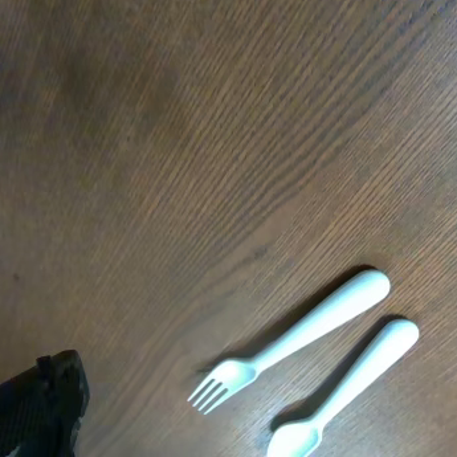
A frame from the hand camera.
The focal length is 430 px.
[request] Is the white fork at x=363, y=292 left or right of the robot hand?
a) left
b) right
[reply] b
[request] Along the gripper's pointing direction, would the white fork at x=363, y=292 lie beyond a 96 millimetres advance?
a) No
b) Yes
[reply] b
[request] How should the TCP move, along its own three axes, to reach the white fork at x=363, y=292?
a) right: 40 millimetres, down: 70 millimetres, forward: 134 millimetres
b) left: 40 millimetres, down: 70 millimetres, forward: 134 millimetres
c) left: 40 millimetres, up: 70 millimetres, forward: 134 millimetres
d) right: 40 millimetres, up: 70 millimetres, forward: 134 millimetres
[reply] a
